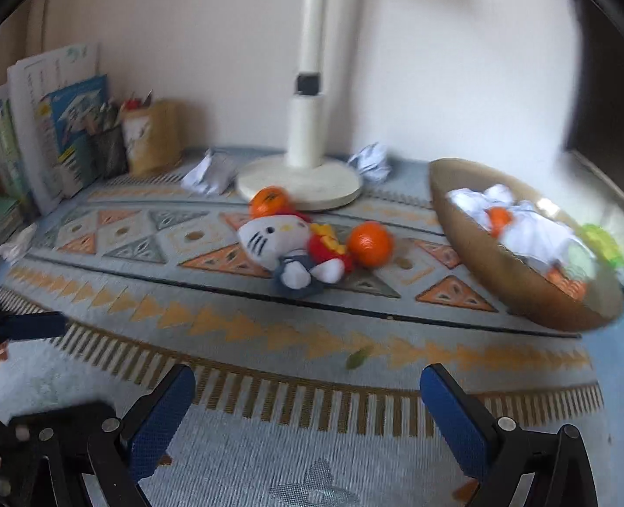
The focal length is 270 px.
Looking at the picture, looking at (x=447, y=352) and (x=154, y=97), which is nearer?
(x=447, y=352)

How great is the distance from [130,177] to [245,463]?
46.2 cm

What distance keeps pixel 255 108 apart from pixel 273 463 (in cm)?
44.2

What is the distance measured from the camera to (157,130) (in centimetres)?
32.8

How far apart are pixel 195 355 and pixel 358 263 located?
5.61 inches

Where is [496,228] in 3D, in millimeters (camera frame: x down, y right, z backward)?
(-29, 169, -206)

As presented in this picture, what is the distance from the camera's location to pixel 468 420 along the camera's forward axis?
2.39 inches

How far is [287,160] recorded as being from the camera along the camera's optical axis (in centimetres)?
35.6

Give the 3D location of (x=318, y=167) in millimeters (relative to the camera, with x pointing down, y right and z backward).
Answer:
(-117, 10, -355)

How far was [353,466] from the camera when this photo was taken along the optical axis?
4.11 inches

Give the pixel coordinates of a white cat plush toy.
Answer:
(290, 252)

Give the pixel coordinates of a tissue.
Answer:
(16, 246)

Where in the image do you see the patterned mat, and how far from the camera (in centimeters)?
(303, 416), 12.6 centimeters

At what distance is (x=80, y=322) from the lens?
153mm

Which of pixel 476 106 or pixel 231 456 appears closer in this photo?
pixel 231 456

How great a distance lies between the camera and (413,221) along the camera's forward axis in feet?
0.977

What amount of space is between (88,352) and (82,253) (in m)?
0.144

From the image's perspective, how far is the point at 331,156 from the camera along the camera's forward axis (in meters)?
0.409

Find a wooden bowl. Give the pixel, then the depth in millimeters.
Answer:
(500,263), 154 millimeters

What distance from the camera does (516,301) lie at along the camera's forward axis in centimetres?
16.3

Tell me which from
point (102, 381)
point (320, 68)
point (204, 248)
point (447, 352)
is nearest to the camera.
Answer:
point (102, 381)
